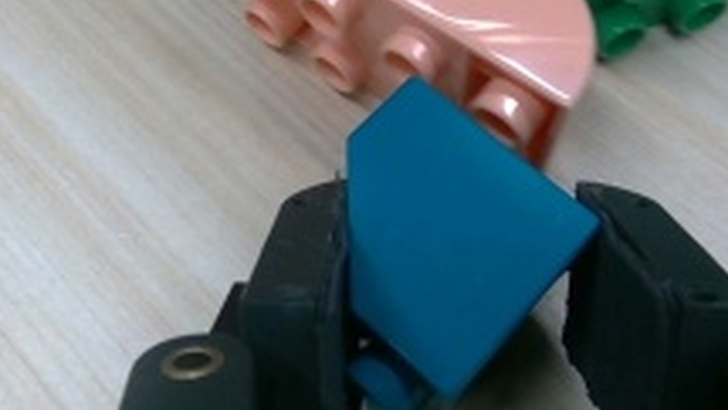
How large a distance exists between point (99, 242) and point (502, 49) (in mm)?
75

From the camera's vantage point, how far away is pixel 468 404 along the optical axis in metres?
0.113

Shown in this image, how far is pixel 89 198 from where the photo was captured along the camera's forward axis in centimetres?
13.1

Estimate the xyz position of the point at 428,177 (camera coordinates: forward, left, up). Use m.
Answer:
(0.080, -0.007, 0.003)

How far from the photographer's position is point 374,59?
0.118 metres

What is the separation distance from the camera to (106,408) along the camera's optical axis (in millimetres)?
117

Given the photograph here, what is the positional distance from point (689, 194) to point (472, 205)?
62mm

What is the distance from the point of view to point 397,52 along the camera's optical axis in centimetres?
10.6

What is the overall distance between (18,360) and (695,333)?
10.2cm

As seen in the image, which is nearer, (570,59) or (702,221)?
(570,59)

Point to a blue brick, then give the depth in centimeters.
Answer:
(452, 252), 7.8 centimeters

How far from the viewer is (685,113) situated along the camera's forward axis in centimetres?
12.9

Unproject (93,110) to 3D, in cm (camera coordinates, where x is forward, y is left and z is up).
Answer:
(13.8, 5.0, 1.8)

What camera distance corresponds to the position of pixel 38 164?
134 mm

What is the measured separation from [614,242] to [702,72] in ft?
0.229

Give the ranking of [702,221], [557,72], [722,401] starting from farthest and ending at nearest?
[702,221] → [557,72] → [722,401]

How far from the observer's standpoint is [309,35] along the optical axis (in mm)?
137

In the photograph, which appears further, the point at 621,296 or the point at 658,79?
the point at 658,79
